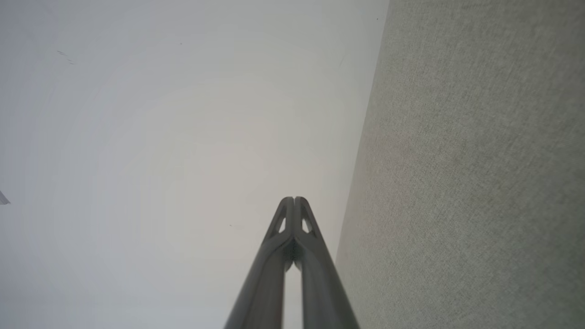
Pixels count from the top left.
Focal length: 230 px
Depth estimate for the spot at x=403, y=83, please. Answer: Approximately 0.228 m.
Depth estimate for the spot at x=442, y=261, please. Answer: Approximately 0.172 m.
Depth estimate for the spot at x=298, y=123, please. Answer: Approximately 0.519 m.
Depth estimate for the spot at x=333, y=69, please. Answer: Approximately 0.487 m.
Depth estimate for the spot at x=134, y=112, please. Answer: Approximately 0.479 m.
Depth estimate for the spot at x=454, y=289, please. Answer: Approximately 0.161 m.
